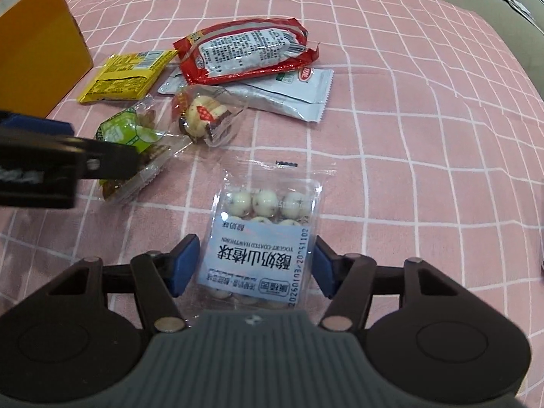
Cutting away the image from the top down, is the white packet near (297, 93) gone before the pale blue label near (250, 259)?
Yes.
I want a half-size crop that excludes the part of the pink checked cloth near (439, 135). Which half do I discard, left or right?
Right.
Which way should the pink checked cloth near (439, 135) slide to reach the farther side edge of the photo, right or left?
Left.
